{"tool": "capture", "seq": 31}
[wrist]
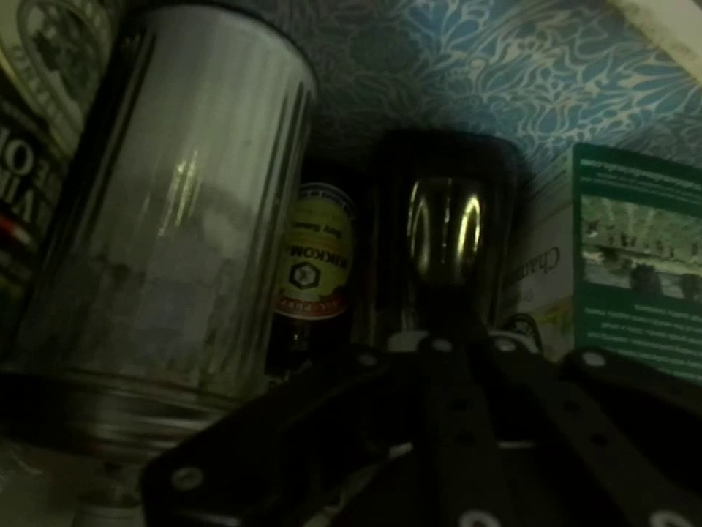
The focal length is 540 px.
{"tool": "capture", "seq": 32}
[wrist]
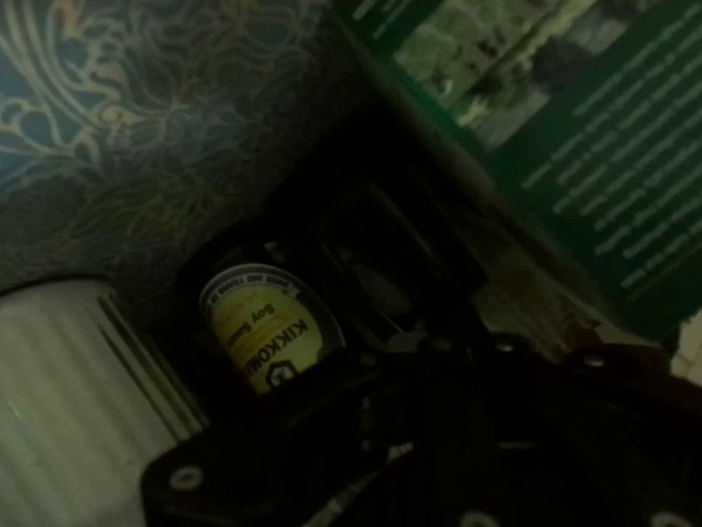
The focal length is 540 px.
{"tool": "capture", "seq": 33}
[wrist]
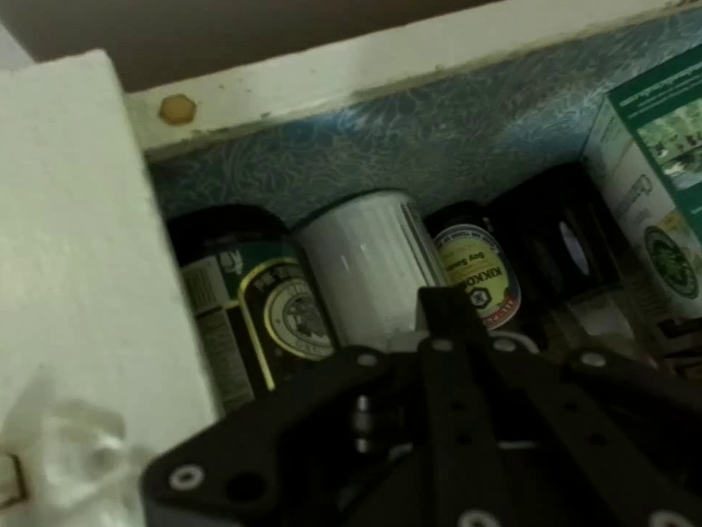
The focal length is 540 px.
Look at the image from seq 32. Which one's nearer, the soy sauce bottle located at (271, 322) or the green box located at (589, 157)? The green box.
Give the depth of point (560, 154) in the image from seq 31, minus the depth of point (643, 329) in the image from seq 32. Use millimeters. 106 millimeters.
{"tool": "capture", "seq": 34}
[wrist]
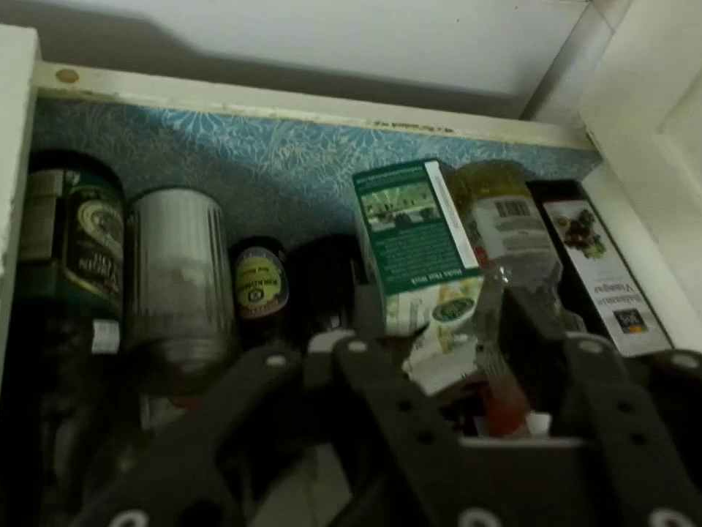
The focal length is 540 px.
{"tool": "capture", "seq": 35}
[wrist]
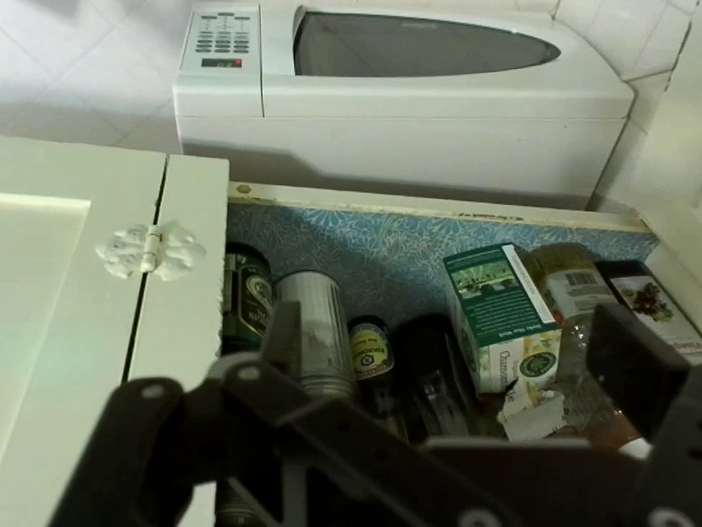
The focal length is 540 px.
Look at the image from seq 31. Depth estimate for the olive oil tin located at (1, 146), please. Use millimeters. 101 millimeters.
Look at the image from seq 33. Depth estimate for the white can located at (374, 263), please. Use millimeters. 243 millimeters.
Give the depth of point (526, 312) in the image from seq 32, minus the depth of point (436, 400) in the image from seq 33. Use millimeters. 96 millimeters.
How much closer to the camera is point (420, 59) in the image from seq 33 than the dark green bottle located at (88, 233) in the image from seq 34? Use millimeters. 119 millimeters.
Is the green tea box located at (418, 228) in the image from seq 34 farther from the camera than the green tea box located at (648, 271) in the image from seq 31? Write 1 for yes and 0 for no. 1
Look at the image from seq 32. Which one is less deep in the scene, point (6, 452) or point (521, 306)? Point (6, 452).
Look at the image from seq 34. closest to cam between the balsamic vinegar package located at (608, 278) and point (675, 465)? Point (675, 465).
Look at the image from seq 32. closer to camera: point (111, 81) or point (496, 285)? Point (111, 81).
